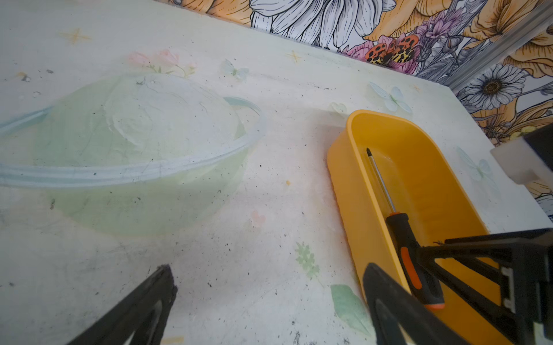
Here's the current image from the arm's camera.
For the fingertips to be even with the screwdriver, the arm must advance 7 cm.
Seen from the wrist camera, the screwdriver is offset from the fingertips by 17 cm to the right.
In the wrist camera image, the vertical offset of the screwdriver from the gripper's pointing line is 11 cm down.
